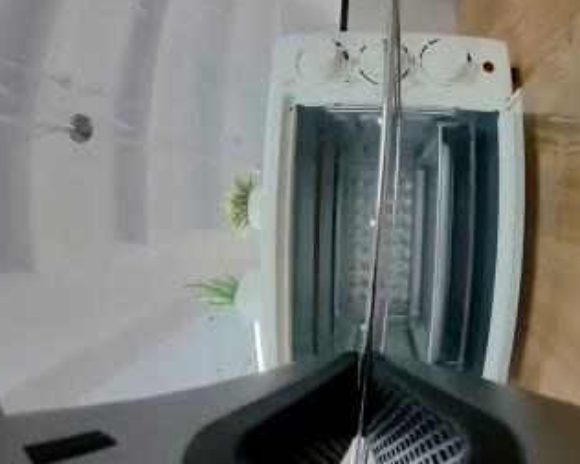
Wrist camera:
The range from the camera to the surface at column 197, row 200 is 169.4 inches.
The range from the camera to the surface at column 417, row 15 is 17.3 inches.
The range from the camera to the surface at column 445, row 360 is 11.7 inches.
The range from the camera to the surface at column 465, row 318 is 11.1 inches.
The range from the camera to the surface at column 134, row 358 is 56.8 inches.
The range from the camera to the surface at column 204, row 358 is 177.1 inches.
